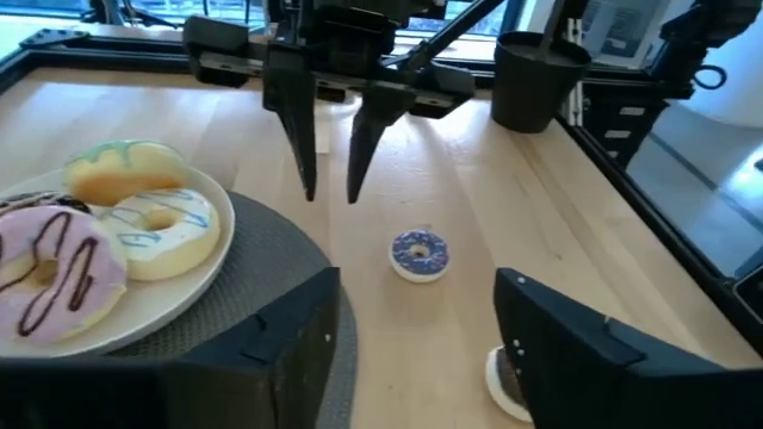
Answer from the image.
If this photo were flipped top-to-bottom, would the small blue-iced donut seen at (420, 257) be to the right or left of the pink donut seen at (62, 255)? Right.
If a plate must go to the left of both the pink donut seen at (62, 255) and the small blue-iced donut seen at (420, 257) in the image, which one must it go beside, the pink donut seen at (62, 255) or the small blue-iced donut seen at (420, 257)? The pink donut.
